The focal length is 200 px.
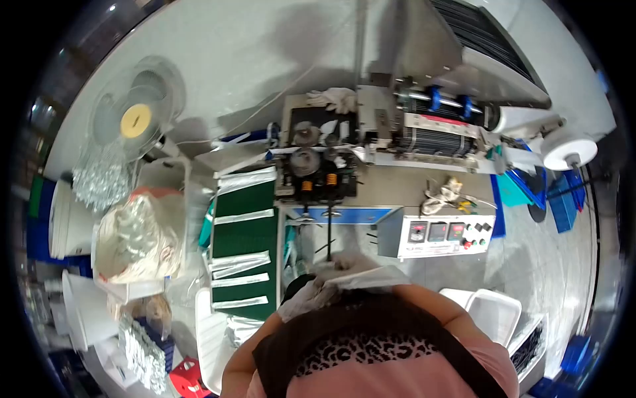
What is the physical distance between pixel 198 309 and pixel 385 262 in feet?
3.483

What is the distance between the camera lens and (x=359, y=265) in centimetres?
32.9

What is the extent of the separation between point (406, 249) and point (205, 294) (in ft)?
3.128

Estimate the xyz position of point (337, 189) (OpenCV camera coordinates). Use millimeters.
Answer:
(49, -73, 651)

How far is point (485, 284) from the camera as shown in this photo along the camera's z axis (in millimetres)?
1077

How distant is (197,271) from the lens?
122.2 centimetres

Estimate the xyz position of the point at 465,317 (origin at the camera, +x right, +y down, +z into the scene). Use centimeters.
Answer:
(26.5, 19.4, 27.0)

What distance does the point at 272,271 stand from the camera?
0.767 metres

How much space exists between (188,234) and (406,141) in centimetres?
109.3

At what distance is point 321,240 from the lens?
48.85 inches

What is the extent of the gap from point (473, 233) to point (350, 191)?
0.532 m

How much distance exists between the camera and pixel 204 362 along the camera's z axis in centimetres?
73.4

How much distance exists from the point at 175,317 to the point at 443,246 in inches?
72.77

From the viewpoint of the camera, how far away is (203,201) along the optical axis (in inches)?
44.11

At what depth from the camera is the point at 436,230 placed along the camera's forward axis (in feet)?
2.149

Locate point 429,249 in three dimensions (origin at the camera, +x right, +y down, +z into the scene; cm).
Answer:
(40.0, 14.0, 68.2)

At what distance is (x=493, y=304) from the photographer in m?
0.882
